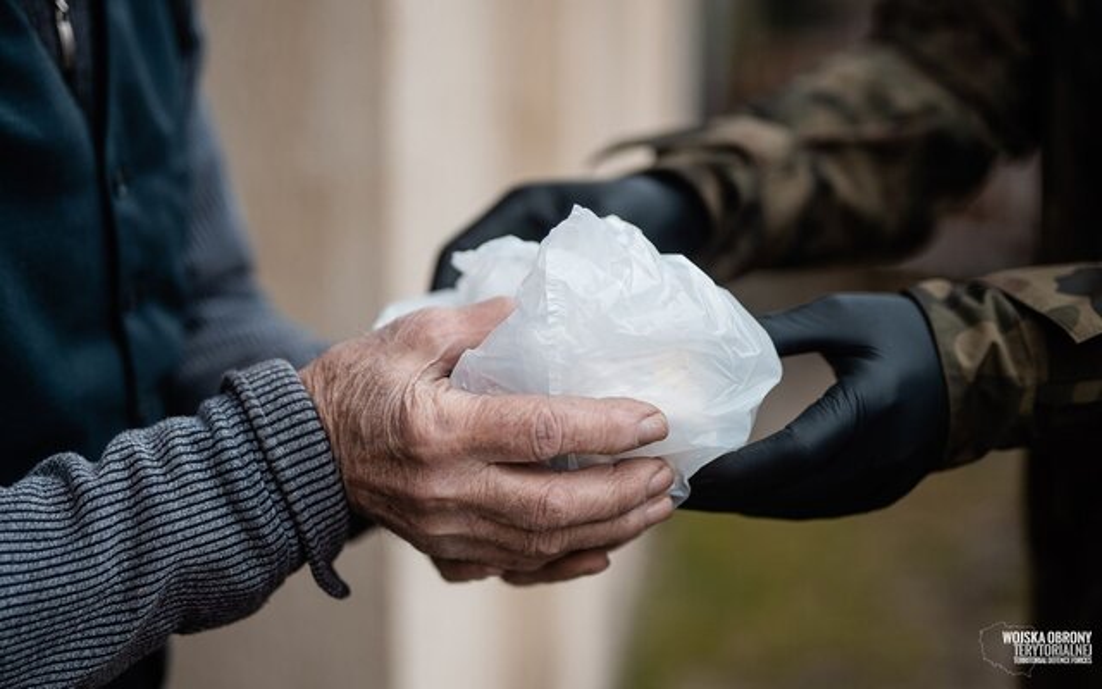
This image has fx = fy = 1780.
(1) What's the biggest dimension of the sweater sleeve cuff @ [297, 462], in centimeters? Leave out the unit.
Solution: 10.7
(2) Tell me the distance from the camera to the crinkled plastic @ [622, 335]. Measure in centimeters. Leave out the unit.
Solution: 75.9
